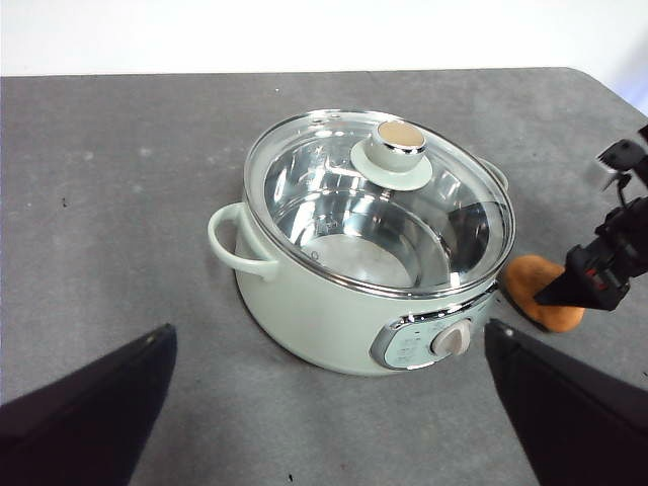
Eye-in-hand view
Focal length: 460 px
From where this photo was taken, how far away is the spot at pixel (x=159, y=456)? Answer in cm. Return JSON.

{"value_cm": 35.2}

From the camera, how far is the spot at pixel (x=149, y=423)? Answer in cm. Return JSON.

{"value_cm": 11.5}

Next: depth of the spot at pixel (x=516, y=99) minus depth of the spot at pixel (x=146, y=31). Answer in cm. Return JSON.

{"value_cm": 20.7}

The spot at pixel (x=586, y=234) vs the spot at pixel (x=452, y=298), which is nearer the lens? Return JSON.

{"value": "spot at pixel (x=452, y=298)"}

